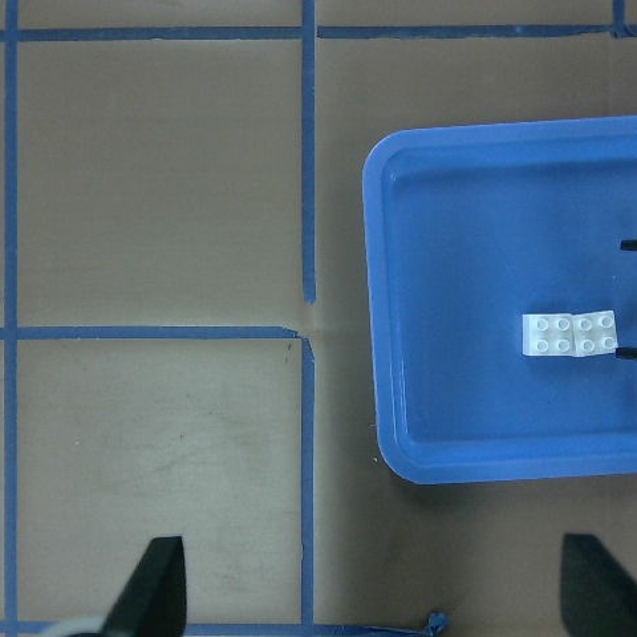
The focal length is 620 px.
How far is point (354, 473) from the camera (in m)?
0.49
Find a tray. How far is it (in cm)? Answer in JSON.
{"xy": [378, 332], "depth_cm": 46.0}
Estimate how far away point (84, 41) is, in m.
0.49
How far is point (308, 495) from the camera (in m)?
0.49
